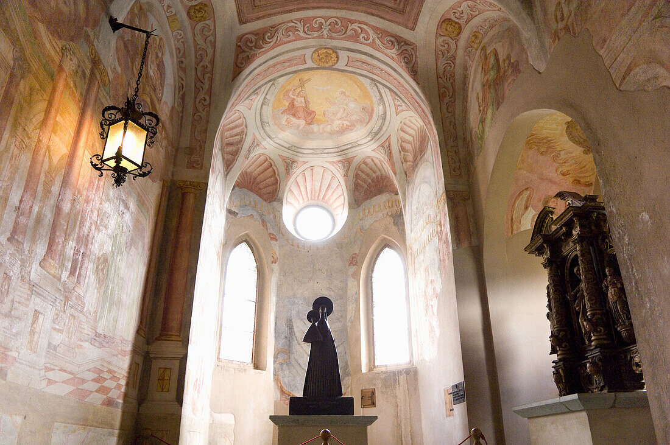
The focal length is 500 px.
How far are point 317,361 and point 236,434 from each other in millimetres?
5092

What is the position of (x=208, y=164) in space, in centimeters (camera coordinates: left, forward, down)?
(230, 909, -106)

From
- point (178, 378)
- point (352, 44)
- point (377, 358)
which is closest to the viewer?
point (178, 378)

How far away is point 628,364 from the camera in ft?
17.3

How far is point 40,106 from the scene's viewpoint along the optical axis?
14.5 feet

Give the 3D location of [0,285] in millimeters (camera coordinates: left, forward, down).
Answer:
(2534, 3807, 480)

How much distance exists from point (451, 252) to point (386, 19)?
4.70 metres

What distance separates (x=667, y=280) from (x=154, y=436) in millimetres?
6531

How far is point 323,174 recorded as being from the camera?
1478 cm

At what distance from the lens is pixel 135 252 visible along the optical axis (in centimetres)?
713

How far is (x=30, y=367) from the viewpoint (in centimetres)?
428

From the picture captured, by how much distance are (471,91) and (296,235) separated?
21.9 ft

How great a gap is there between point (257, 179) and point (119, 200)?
7.79m

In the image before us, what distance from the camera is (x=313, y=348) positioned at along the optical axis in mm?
7297

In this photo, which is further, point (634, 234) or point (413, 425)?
point (413, 425)

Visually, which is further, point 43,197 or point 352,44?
point 352,44

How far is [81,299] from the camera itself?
5.27m

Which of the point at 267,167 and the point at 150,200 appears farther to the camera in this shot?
the point at 267,167

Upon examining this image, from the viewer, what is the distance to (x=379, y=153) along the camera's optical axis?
1351 cm

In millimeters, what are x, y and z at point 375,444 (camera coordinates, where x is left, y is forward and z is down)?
(-916, 11344, 5025)

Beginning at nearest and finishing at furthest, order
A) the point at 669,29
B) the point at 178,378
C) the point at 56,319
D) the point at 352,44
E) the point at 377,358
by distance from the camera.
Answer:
the point at 669,29
the point at 56,319
the point at 178,378
the point at 352,44
the point at 377,358

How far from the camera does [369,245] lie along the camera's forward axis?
45.0ft

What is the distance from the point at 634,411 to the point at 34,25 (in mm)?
6256
